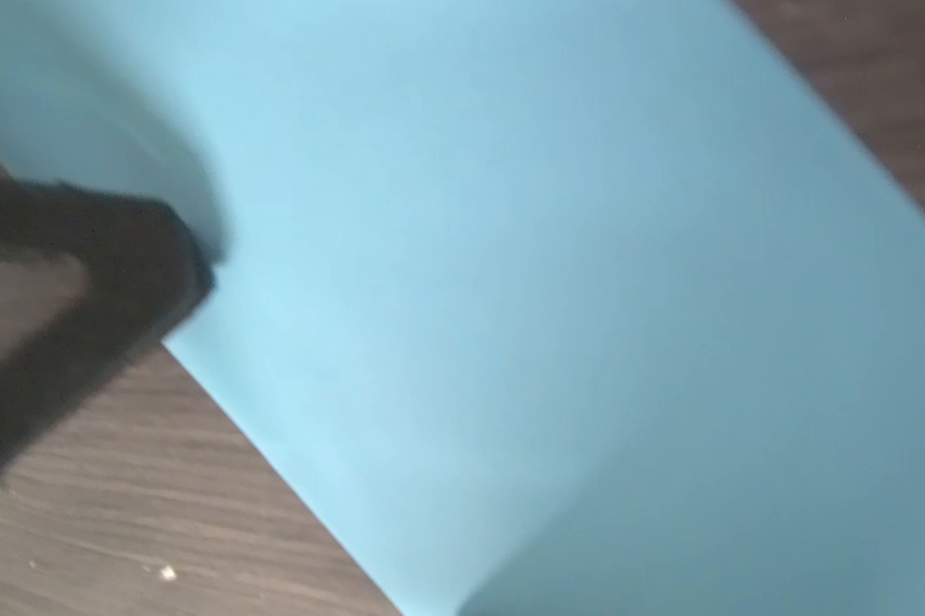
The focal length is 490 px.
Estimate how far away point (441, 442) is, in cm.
8.3
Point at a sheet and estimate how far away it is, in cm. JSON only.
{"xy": [562, 238], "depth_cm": 6.4}
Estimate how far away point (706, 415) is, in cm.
6.5
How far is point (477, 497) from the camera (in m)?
0.084
